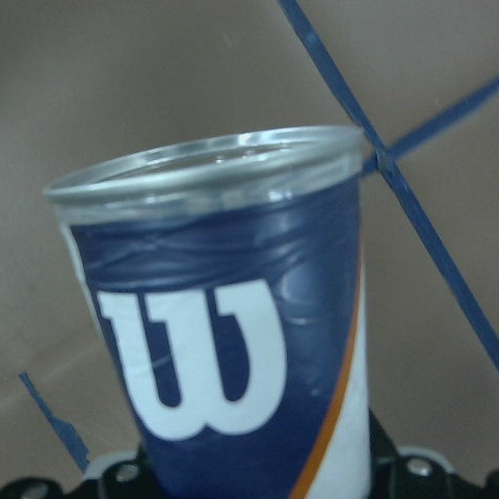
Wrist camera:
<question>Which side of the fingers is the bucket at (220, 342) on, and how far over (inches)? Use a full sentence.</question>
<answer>The left/right displacement of the bucket at (220, 342) relative to the tool tip is 0.5in to the left.</answer>
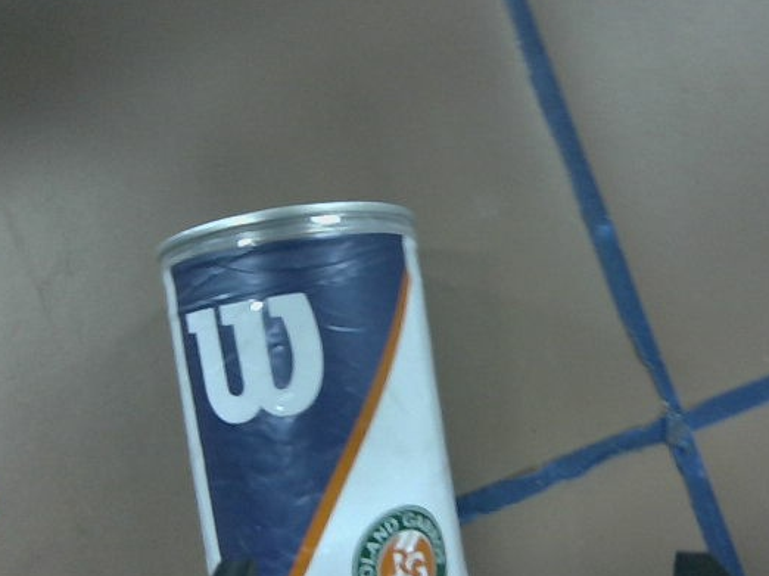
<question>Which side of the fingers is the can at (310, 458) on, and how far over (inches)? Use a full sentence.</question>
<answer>The left/right displacement of the can at (310, 458) relative to the tool tip is 1.4in to the left.</answer>
